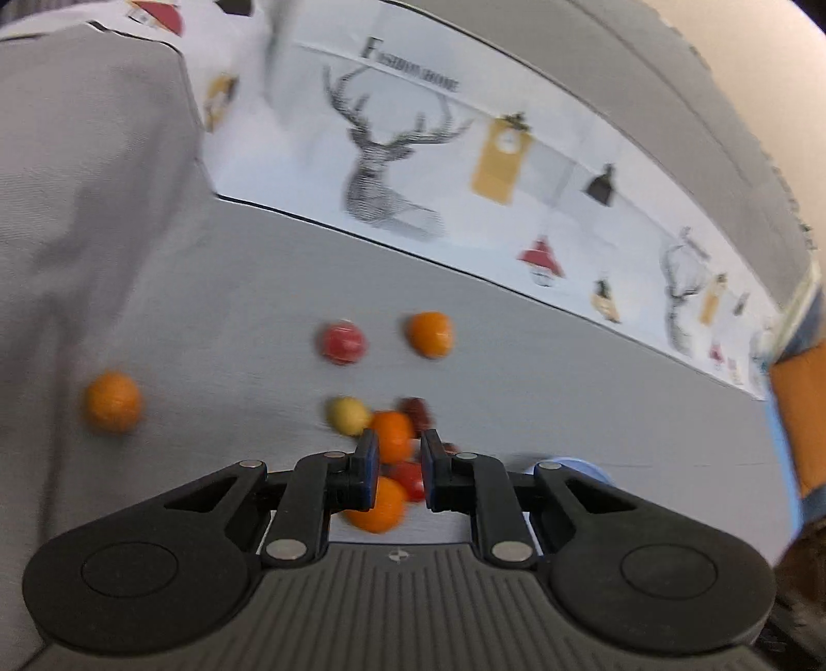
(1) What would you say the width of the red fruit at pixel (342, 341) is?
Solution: The red fruit at pixel (342, 341): about 0.034 metres.
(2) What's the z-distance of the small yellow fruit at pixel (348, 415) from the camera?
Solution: Estimated at 0.254 metres.
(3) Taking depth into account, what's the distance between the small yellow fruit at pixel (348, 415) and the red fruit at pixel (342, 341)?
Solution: Somewhere around 0.057 metres.
